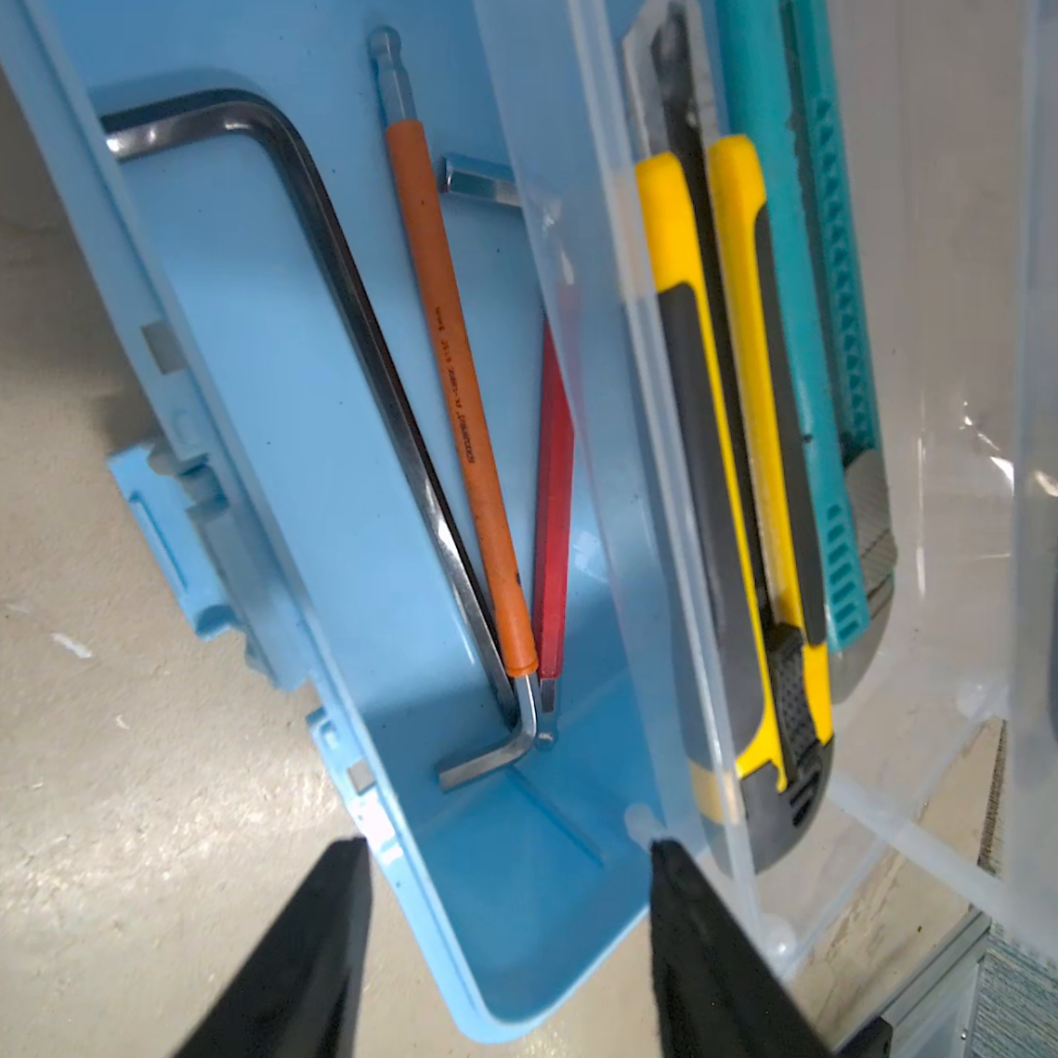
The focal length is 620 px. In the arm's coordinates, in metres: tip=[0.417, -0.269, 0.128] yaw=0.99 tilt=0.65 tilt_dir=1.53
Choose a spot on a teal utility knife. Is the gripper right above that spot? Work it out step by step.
Teal utility knife: pixel (772, 58)
Going straight down, the gripper lands at: (408, 782)
Gap right in the picture ≈ 0.067 m
Gap up in the picture ≈ 0.128 m
Picture right, in the arm's axes = (cos(yaw), sin(yaw)) = (cos(0.99), sin(0.99)) = (0.549, 0.836)
Picture up, in the arm's axes = (-sin(yaw), cos(yaw)) = (-0.836, 0.549)
Move = gap right * picture right + gap up * picture up = 0.067 * (0.549, 0.836) + 0.128 * (-0.836, 0.549) = (-0.070, 0.126) m
New position = tip + move = (0.417, -0.269) + (-0.070, 0.126) = (0.347, -0.143) m
Length of the move = sqrt((-0.070)^2 + 0.126^2) = 0.144 m
Lined up (within 0.02 m)? 0.144 >= 0.02, so no
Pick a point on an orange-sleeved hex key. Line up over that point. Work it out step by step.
Orange-sleeved hex key: pixel (412, 170)
Going straight down, the gripper lands at: (408, 782)
Gap right in the picture ≈ 0.034 m
Gap up in the picture ≈ 0.127 m
Picture right, in the arm's axes = (cos(yaw), sin(yaw)) = (cos(0.99), sin(0.99)) = (0.549, 0.836)
Picture up, in the arm's axes = (-sin(yaw), cos(yaw)) = (-0.836, 0.549)
Move = gap right * picture right + gap up * picture up = 0.034 * (0.549, 0.836) + 0.127 * (-0.836, 0.549) = (-0.088, 0.098) m
New position = tip + move = (0.417, -0.269) + (-0.088, 0.098) = (0.329, -0.171) m
Length of the move = sqrt((-0.088)^2 + 0.098^2) = 0.132 m
Lined up before the move (within 0.02 m)? 0.132 >= 0.02, so no
